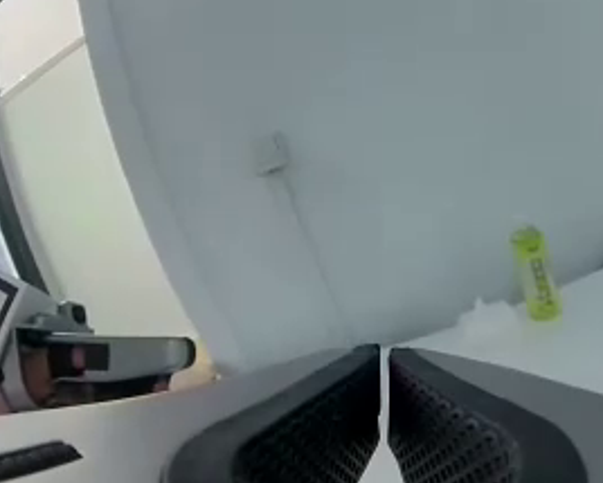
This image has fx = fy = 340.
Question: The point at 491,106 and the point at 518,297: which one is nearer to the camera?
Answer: the point at 491,106

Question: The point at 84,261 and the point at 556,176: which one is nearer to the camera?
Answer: the point at 556,176

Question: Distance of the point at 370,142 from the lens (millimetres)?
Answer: 706 millimetres

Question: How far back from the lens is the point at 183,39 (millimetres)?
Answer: 720 millimetres

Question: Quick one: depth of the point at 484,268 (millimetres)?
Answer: 736 millimetres

